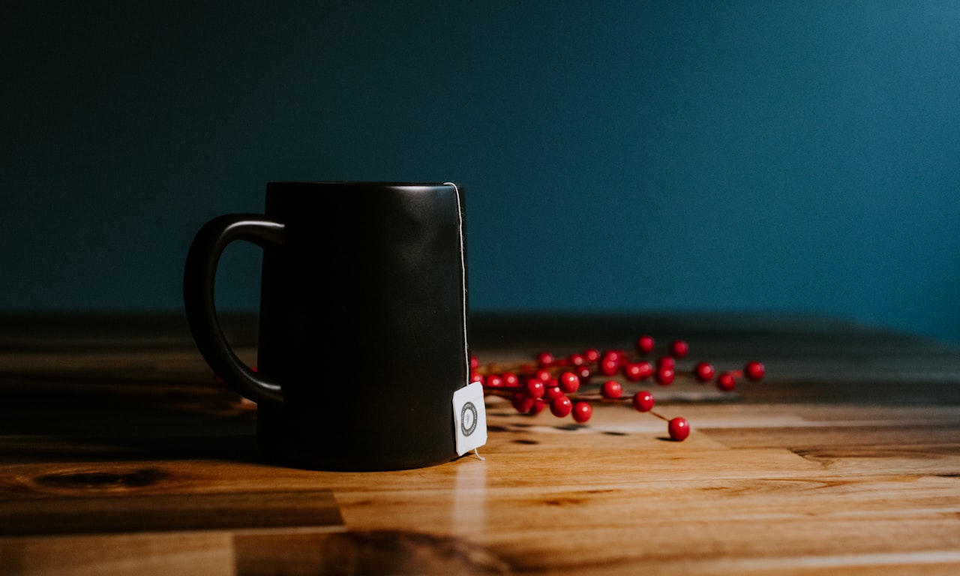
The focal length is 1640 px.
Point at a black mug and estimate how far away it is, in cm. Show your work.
Location: (348, 321)
Endpoints: (322, 182), (370, 468)
Span in the image = √((370 - 322)² + (468 - 182)²) = 290 px
True span ≈ 11.7 cm
Depth = focal length × true span / span in the image = 1640 × 11.7 / 290 = 66.2 cm
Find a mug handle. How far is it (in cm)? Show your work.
Location: (206, 306)
Endpoints: (222, 216), (233, 389)
Span in the image = √((233 - 222)² + (389 - 216)²) = 173 px
True span ≈ 6.8 cm
Depth = focal length × true span / span in the image = 1640 × 6.8 / 173 = 64.5 cm
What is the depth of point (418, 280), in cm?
67.4
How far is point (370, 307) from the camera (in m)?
0.67
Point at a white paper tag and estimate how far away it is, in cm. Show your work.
Location: (469, 418)
Endpoints: (469, 384), (469, 451)
Span in the image = 451 - 384 = 67 px
True span ≈ 2.8 cm
Depth = focal length × true span / span in the image = 1640 × 2.8 / 67 = 68.5 cm
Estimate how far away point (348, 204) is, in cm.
66.4
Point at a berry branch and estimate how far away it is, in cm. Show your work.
Location: (606, 364)
Endpoints: (473, 381), (764, 373)
Span in the image = √((764 - 473)² + (381 - 373)²) = 291 px
True span ≈ 14.9 cm
Depth = focal length × true span / span in the image = 1640 × 14.9 / 291 = 84.0 cm
